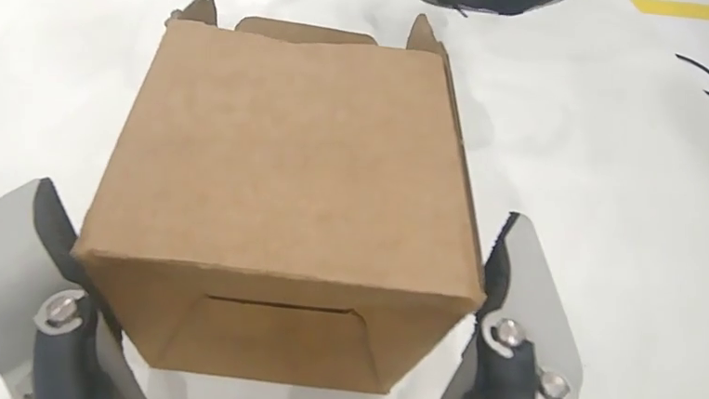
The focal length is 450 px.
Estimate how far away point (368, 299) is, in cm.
9.1
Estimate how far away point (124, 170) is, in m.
0.095
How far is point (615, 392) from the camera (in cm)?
15.3
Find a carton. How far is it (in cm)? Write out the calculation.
Position in the image: (288, 168)
Endpoints: (90, 206), (473, 205)
Size in pixels = sqrt((473 - 90)^2 + (206 - 205)^2) = 383 px
Real size ≈ 8.3 cm
Distance from the camera = focal length * real size / size in pixels = 450 * 8.3 / 383 = 9.8 cm
